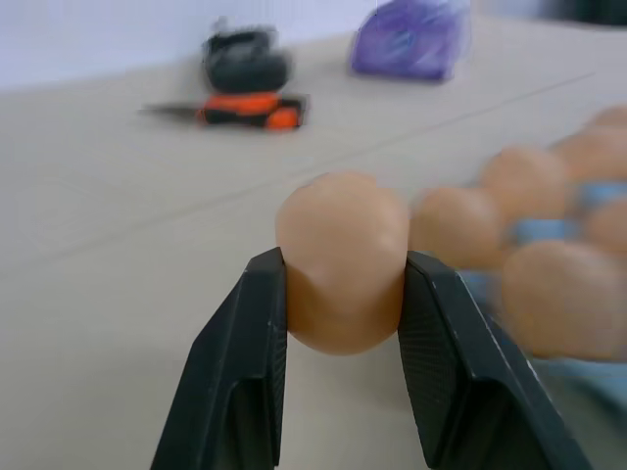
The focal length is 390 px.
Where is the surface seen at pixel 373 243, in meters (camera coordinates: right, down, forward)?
(0.013, 0.002, 0.085)

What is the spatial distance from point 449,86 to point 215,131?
0.928ft

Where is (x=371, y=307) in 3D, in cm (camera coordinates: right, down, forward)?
(1.3, 1.6, 8.7)

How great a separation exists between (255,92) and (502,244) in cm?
33.9

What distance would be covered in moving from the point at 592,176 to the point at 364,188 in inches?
5.67

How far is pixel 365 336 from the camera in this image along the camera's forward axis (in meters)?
0.090

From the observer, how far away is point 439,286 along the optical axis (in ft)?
0.251

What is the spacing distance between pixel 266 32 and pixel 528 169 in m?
0.475

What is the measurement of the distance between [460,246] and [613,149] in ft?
0.318

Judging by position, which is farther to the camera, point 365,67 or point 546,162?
point 365,67

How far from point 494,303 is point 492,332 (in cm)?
6.8

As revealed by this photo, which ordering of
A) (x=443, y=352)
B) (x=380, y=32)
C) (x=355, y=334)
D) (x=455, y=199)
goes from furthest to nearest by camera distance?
1. (x=380, y=32)
2. (x=455, y=199)
3. (x=355, y=334)
4. (x=443, y=352)

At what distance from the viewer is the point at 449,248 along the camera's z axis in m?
0.151

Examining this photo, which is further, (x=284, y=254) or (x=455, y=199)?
(x=455, y=199)

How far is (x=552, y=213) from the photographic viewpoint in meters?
0.167

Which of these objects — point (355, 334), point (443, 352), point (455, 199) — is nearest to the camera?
point (443, 352)

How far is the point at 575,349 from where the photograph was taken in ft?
0.383

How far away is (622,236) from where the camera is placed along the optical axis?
0.134 metres

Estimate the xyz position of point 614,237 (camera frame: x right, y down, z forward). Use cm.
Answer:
(10.8, 0.0, 13.6)

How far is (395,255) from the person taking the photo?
87 millimetres

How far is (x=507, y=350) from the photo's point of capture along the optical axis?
6.4 centimetres

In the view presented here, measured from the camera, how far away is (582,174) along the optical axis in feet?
0.581

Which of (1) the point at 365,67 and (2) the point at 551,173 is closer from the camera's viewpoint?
(2) the point at 551,173
